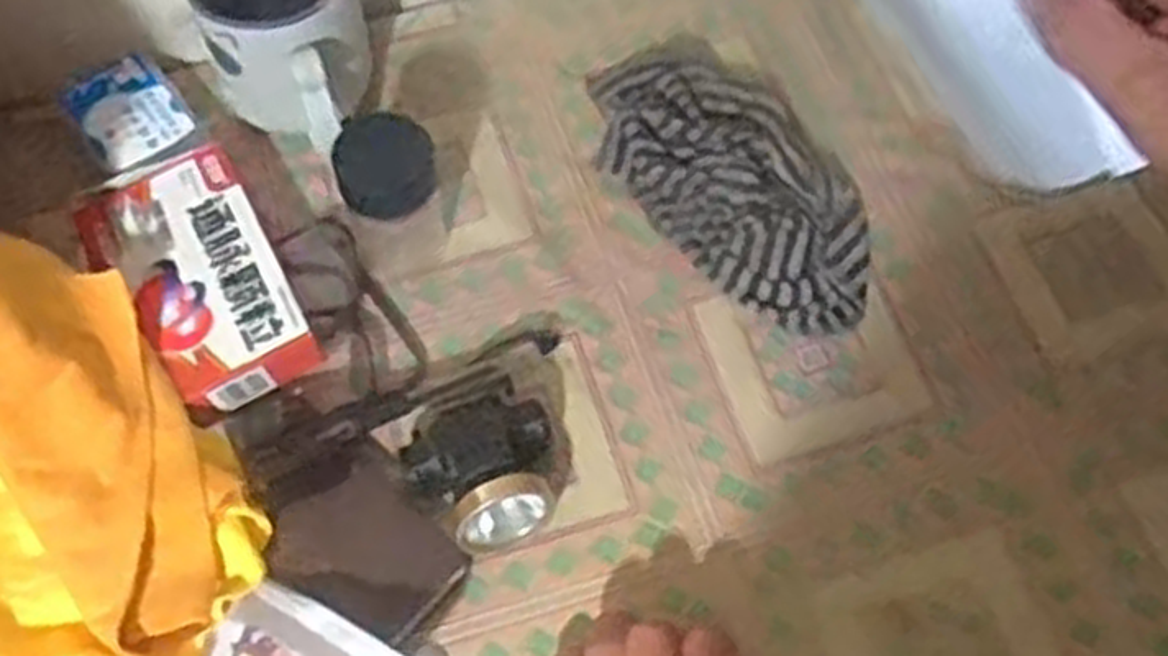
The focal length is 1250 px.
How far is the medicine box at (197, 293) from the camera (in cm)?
62.7
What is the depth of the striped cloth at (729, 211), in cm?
66.9
